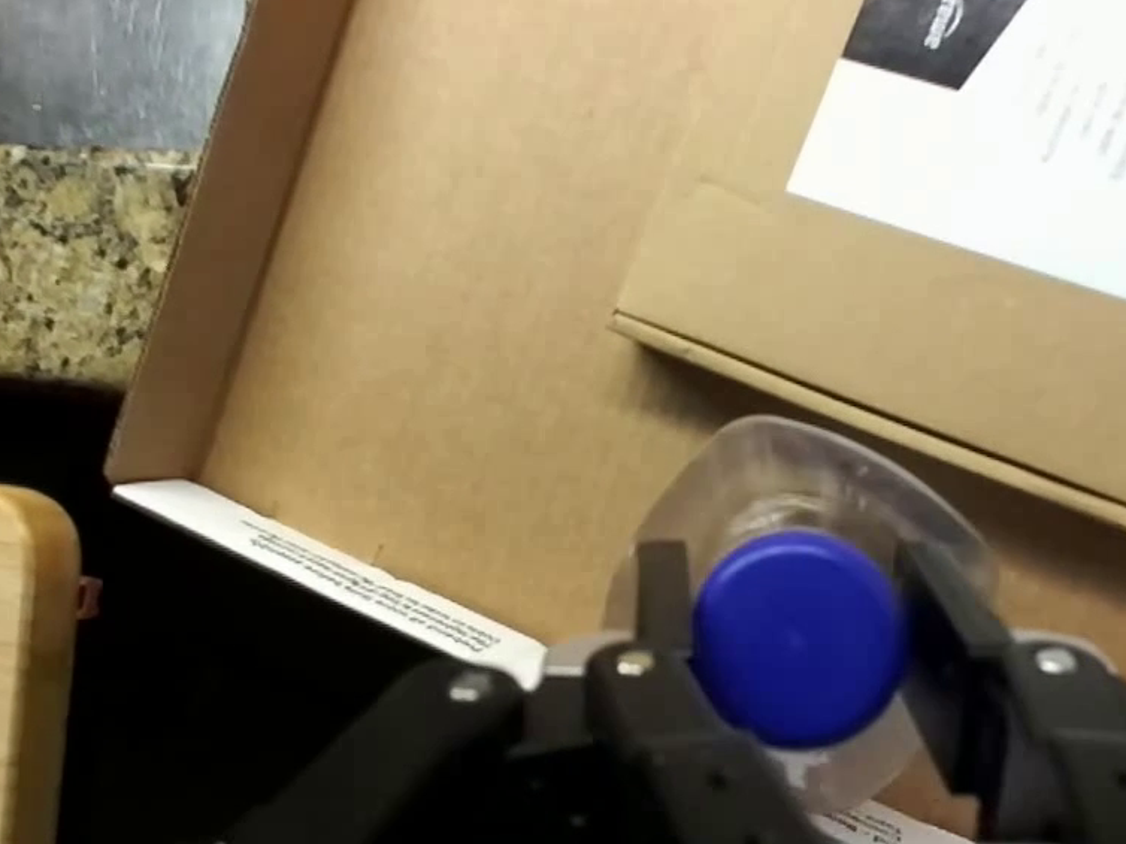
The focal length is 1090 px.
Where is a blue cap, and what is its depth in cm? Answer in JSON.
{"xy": [802, 641], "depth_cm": 15.0}
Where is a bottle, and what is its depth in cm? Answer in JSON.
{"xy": [814, 551], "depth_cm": 15.1}
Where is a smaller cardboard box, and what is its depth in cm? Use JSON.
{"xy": [987, 218], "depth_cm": 28.7}
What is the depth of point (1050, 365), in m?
0.28
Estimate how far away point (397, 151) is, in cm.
37.6
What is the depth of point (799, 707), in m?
0.15
